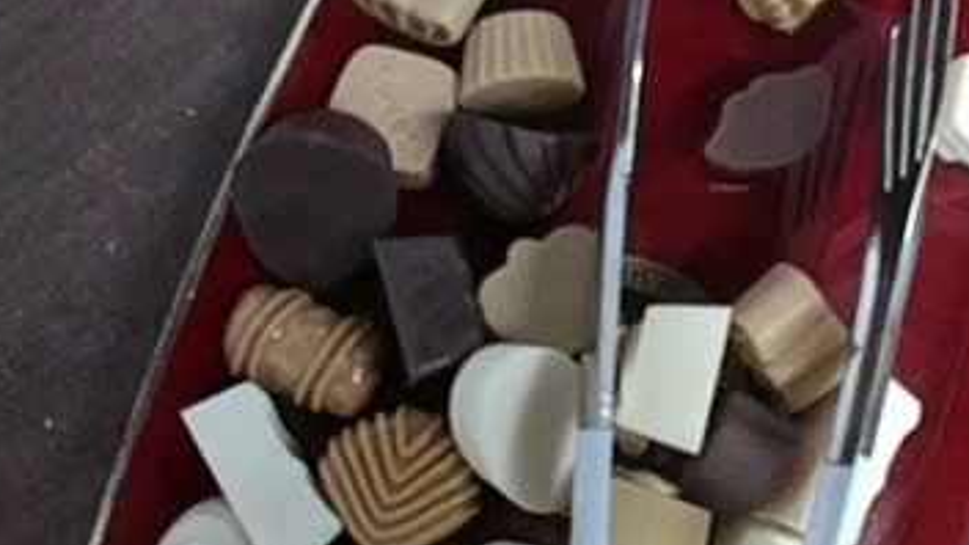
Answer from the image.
With pixel x increasing to the right, is the image centre's x minus the white chunk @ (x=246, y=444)'s x-coordinate positive or negative?
positive
Is the white chunk most distant from the left or right edge of the photo?
right
